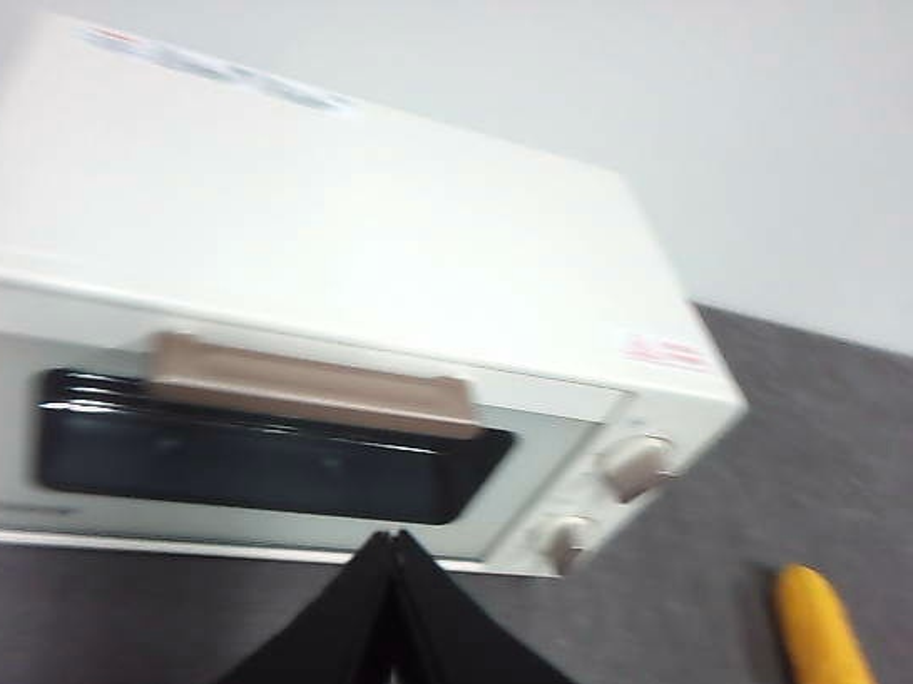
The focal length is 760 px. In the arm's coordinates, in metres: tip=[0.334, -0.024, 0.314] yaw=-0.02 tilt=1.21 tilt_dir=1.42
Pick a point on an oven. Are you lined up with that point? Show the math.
Oven: pixel (296, 301)
Where the gripper would land if lowered vertically: below the image
Gap right in the image ~ -0.012 m
Gap up in the image ~ 0.193 m
Image right, in the arm's axes = (cos(yaw), sin(yaw)) = (cos(-0.02), sin(-0.02)) = (1.000, -0.020)
Image up, in the arm's axes = (-sin(yaw), cos(yaw)) = (0.020, 1.000)
Move = gap right * image right + gap up * image up = -0.012 * (1.000, -0.020) + 0.193 * (0.020, 1.000) = (-0.008, 0.193) m
Goal = tip + move = (0.334, -0.024) + (-0.008, 0.193) = (0.326, 0.169) m
Distance to move = sqrt((-0.008)**2 + 0.193**2) = 0.193 m
Lined up (within 0.02 m)? 0.193 >= 0.02, so no
